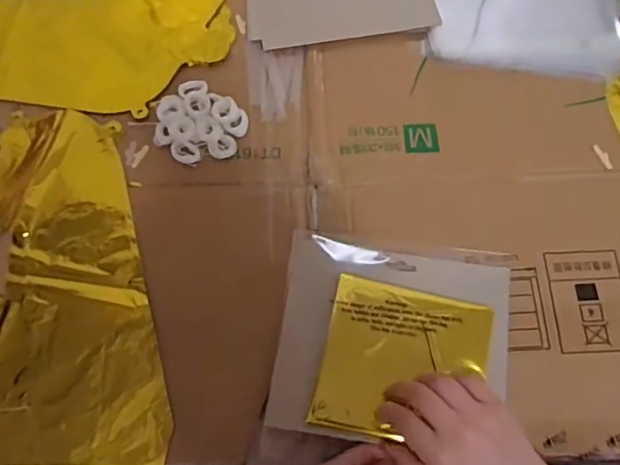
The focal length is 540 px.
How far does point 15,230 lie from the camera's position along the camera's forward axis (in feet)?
1.662

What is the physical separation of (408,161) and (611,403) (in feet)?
0.905

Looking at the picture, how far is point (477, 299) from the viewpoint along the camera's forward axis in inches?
18.71

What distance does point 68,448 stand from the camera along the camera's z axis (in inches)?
16.98

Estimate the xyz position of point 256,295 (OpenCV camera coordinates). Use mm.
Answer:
(-48, 57, 487)

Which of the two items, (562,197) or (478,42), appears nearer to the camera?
(562,197)

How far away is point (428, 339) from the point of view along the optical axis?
0.459 metres

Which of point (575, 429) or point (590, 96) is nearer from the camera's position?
point (575, 429)

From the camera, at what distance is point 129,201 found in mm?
514

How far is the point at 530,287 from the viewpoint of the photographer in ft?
1.576

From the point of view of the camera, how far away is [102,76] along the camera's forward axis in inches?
22.03

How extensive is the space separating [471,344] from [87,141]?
1.351 ft

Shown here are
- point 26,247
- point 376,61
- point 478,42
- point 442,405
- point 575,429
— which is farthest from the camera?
point 478,42

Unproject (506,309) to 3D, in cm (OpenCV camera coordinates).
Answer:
(17.3, 6.8, 47.3)

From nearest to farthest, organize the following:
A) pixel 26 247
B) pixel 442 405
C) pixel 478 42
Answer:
pixel 442 405, pixel 26 247, pixel 478 42

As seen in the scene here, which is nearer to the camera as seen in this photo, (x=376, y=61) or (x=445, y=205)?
(x=445, y=205)

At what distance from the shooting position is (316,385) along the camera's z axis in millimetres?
444

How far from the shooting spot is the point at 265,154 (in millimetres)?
531

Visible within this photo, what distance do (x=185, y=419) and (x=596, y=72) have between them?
1.722ft

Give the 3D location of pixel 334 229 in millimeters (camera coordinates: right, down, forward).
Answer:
(23, -3, 500)

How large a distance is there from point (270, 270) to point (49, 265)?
203mm

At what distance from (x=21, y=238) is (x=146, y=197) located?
0.397 feet

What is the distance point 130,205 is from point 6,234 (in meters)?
0.117
